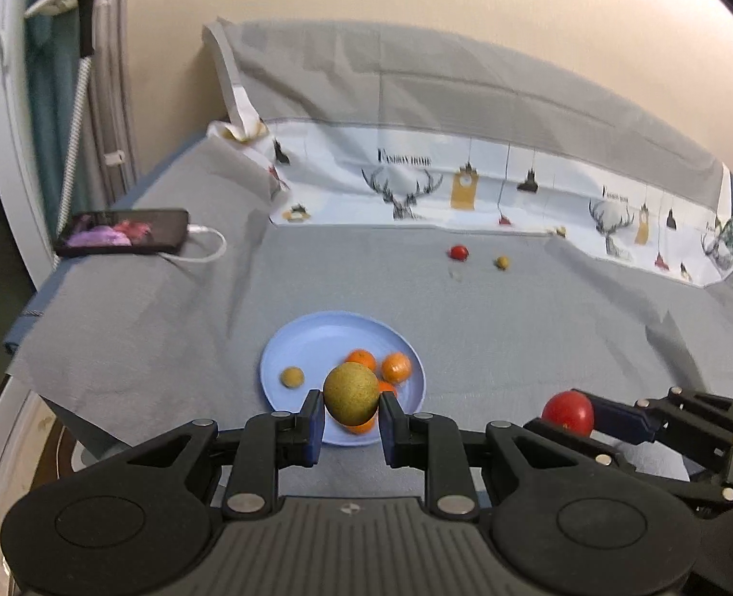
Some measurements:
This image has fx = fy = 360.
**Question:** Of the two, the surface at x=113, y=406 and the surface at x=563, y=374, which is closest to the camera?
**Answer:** The surface at x=113, y=406

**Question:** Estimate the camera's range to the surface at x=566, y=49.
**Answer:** Around 28.0 inches

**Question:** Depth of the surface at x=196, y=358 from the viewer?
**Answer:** Around 13.0 inches

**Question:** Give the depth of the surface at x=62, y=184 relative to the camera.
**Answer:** Around 24.7 inches

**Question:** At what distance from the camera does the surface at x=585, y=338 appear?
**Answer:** Around 21.9 inches

